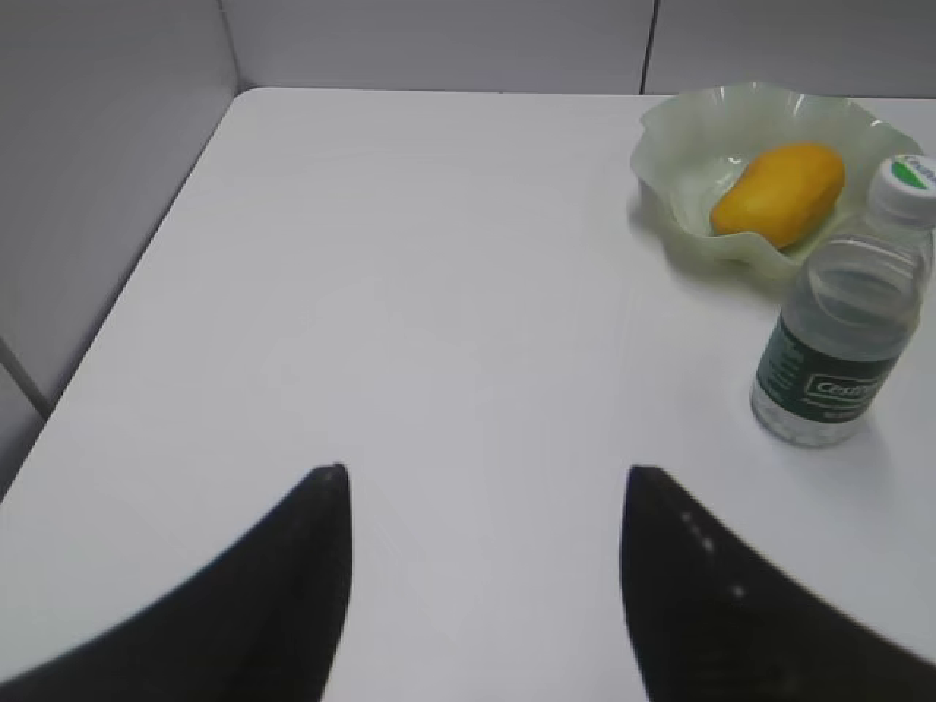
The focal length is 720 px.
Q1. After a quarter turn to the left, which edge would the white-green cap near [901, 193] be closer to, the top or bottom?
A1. top

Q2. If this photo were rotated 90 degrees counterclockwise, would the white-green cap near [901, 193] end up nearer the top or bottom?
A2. top

